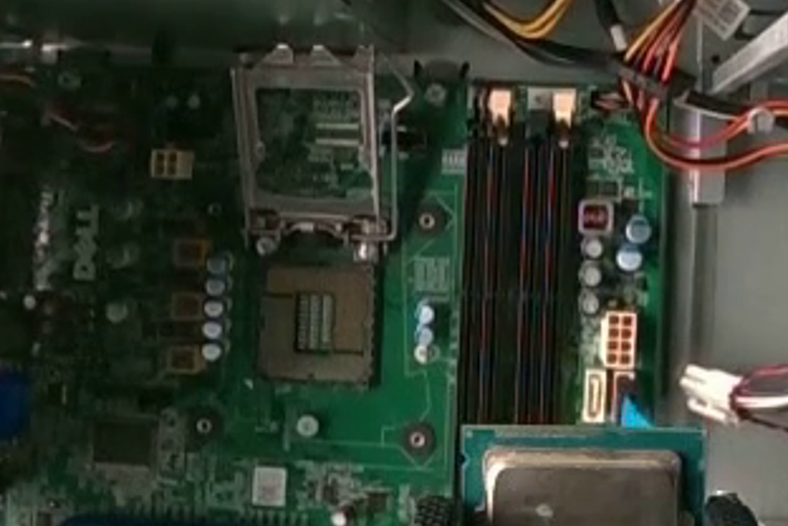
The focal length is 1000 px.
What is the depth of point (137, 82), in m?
0.351
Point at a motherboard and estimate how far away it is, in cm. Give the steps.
Location: (266, 279)
Edges: (28, 395), (636, 417)
Apparent span = √((636 - 28)² + (417 - 395)²) = 608 px
True span ≈ 21.2 cm
Depth = focal length × true span / apparent span = 1000 × 21.2 / 608 = 34.9 cm
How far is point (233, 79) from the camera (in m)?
0.326
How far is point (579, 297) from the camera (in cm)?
33.3
